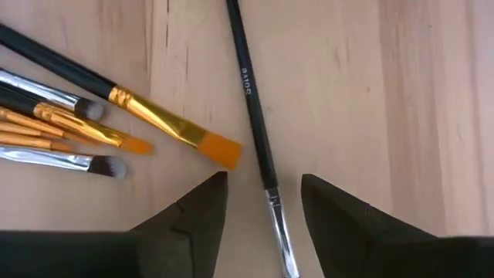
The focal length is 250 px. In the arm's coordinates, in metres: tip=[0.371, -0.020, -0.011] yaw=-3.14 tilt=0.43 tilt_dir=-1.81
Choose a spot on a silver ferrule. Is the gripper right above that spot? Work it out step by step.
Silver ferrule: pixel (279, 224)
Where the gripper would land: (269, 183)
Error right in the image ≈ 0.006 m
Error up in the image ≈ -0.019 m
Image right, in the arm's axes = (cos(yaw), sin(yaw)) = (cos(-3.14), sin(-3.14)) = (-1.000, -0.002)
Image up, in the arm's axes = (-sin(yaw), cos(yaw)) = (0.002, -1.000)
Move = error right × image right + error up × image up = 0.006 × (-1.000, -0.002) + (-0.019) × (0.002, -1.000) = (-0.006, 0.019) m
Goal = tip + move = (0.371, -0.020) + (-0.006, 0.019) = (0.365, -0.001) m
Length of the move = √((-0.006)² + 0.019²) = 0.01992 m
Lined up (within 0.02 m)? 0.01992 < 0.02, so yes
